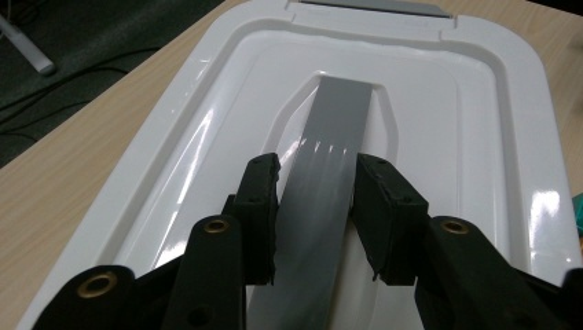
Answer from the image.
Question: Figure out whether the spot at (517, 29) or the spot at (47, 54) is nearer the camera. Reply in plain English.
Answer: Depth-wise, of the spot at (47, 54) and the spot at (517, 29), the nearer is the spot at (517, 29).

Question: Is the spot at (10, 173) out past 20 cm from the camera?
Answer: yes

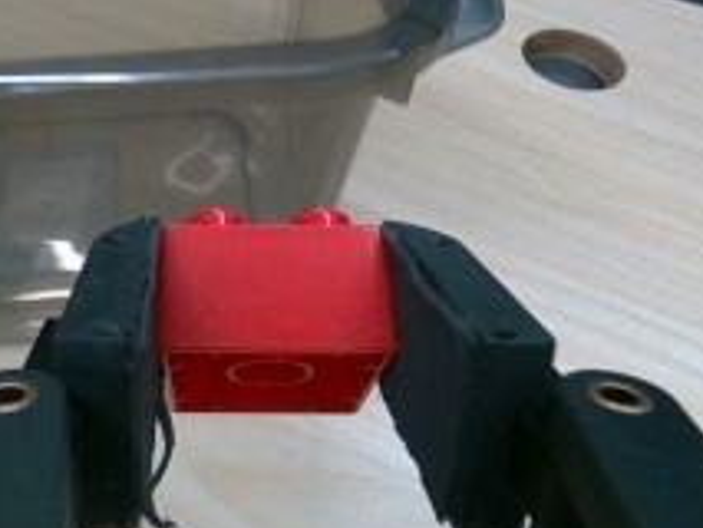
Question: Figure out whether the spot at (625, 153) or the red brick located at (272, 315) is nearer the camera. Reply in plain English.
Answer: Depth-wise, of the red brick located at (272, 315) and the spot at (625, 153), the nearer is the red brick located at (272, 315).

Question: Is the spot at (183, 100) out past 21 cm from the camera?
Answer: no

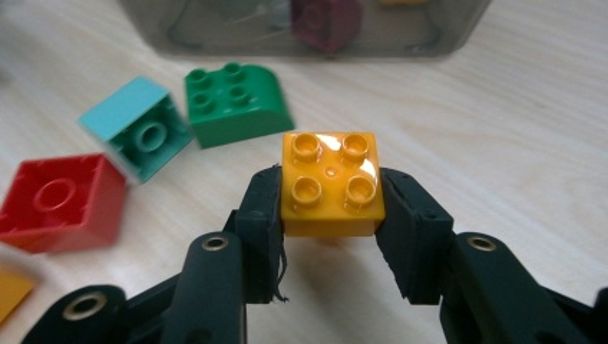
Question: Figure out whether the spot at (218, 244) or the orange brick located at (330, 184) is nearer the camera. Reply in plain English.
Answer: Depth-wise, of the orange brick located at (330, 184) and the spot at (218, 244), the nearer is the spot at (218, 244).

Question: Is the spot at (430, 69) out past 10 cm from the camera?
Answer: yes

